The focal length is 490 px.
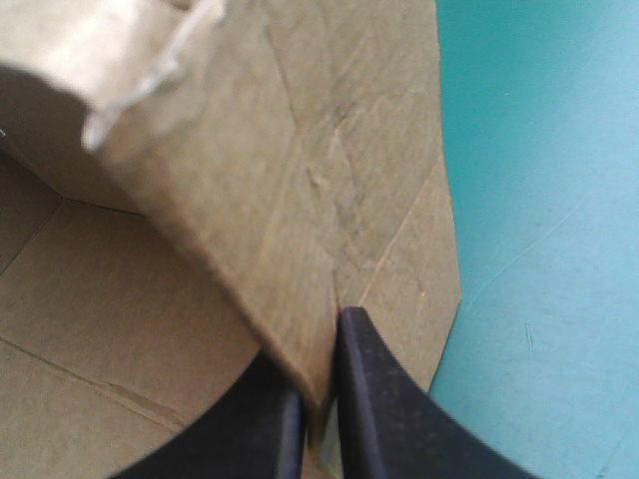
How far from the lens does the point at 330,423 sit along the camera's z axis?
0.345ft

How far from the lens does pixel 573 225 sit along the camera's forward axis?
21.6cm

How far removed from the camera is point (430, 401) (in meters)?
0.081

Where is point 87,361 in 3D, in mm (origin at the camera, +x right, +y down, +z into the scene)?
(-117, 73, 251)

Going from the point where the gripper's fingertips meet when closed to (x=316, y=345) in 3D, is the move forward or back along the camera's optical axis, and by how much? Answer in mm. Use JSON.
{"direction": "back", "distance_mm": 26}

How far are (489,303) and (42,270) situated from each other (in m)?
0.243

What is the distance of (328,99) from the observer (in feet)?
0.316

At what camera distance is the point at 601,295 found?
7.76 inches

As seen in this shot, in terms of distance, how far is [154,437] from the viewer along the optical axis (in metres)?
0.219

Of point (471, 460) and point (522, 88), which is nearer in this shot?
point (471, 460)

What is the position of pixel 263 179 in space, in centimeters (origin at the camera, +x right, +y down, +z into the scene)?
(-0.9, -0.6, 7.9)

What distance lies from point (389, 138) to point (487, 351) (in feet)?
0.386

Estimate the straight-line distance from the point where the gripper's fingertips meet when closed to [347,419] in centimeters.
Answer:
3.2

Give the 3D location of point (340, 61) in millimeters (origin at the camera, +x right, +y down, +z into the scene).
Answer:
(4, -30, 96)

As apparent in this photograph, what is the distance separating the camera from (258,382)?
8.5 cm

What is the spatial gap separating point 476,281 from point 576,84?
12.3 centimetres

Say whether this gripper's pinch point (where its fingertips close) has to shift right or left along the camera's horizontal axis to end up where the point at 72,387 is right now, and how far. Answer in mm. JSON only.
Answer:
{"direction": "left", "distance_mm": 123}

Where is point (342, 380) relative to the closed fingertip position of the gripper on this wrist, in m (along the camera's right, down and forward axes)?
(0.004, 0.001, -0.024)

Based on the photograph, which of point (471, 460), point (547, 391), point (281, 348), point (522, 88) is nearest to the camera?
point (471, 460)

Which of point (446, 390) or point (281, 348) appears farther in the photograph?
point (446, 390)

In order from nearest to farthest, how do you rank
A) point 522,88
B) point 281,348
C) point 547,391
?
point 281,348 < point 547,391 < point 522,88

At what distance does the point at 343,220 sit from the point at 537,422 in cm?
12.5

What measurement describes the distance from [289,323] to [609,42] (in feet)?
0.862

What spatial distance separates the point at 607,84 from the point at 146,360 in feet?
0.873

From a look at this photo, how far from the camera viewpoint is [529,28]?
0.289 meters

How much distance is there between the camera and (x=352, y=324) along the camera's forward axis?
0.108 m

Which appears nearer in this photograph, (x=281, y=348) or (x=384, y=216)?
(x=281, y=348)
